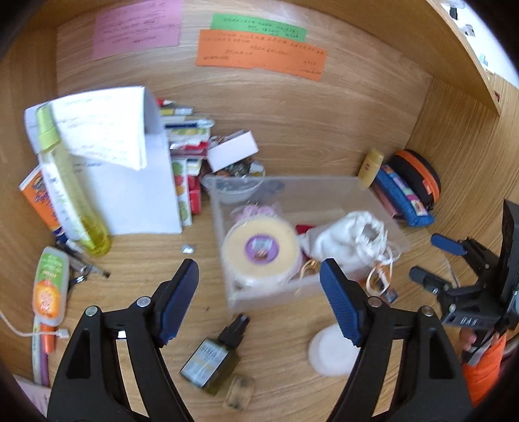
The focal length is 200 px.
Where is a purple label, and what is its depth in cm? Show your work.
Position in the image: (259, 246)
Edges: (247, 256), (277, 241)
Size in the image = sqrt((277 - 247)^2 + (256 - 241)^2) = 34 px
Actual size ≈ 2.9 cm
Distance from the camera = focal length * actual size / size in the image = 200 * 2.9 / 34 = 17.1 cm
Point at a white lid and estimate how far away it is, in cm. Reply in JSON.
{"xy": [330, 350], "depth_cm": 16.1}
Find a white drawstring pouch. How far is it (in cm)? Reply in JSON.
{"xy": [343, 240], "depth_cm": 21.0}
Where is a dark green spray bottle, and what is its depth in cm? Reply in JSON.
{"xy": [211, 353], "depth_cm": 13.8}
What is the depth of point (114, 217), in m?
0.231
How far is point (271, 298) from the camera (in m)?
0.181
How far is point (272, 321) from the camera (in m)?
0.208
